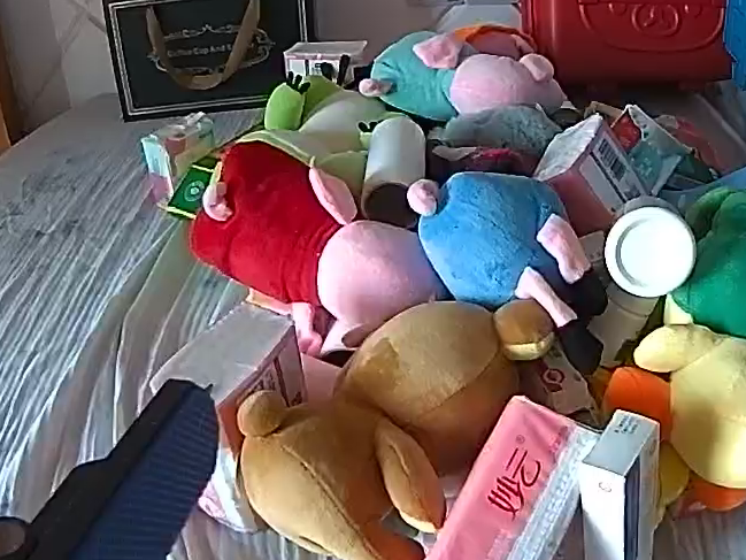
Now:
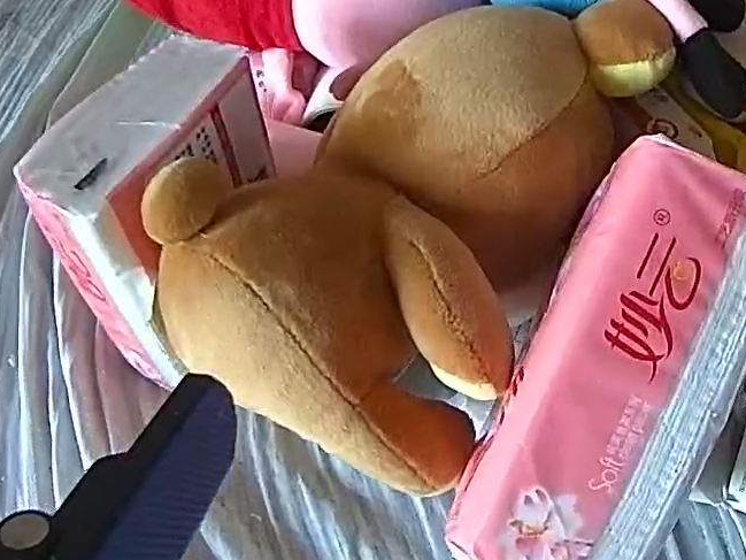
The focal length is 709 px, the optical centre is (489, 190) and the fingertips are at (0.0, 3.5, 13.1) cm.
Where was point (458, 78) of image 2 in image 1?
[419, 353]
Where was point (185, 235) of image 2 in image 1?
[263, 433]
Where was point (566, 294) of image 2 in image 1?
[470, 477]
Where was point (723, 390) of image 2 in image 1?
[553, 530]
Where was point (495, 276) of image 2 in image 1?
[438, 466]
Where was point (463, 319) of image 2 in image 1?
[417, 487]
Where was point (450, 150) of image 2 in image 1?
[414, 394]
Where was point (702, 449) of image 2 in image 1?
out of view
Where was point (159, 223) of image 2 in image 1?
[249, 426]
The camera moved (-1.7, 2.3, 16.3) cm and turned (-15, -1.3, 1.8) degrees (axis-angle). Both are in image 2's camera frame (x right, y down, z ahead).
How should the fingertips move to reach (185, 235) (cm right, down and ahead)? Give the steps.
Same point in image 1: (263, 433)
Lens distortion: too large to triangulate
Estimated depth ≈ 18.3 cm
Right of the camera ≈ -8.4 cm
Down from the camera ≈ 1.2 cm
From the fingertips = (right, down, depth) − fingertips = (-8.4, 1.2, 18.3) − (0.0, 3.5, 13.1) = (-8.4, -2.3, 5.2) cm
Between the fingers? no
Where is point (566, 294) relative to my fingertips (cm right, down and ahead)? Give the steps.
Same point in image 1: (470, 477)
Lens distortion: significant, but it mostly cancels in the depth
With the camera's turn undone = (470, 477) rotated by (15, 1.3, -1.8) degrees = (493, 278)
Parallax in x = 493 − 566 = -73 px
Pixels from centre = 493 − 489 = 4 px
Depth = (focal length × move right − pixels from centre × move ahead) ÷ parallax = (709 × (-1.7) − 4 × 16.3) ÷ (-73) = (-1205.3 − 65.2) ÷ (-73) = -1270.5 ÷ (-73) = 17.4 cm
Right of the camera = (x − centre x) × depth ÷ focal length = (566 − 489) × 17.4 ÷ 709 = 1.9 cm
Down from the camera = (y − centre y) × depth ÷ focal length = (294 − 190) × 17.4 ÷ 709 = 2.6 cm
From the fingertips = (right, down, depth) − fingertips = (1.9, 2.6, 17.4) − (0.0, 3.5, 13.1) = (1.9, -0.9, 4.3) cm
Between the fingers? no
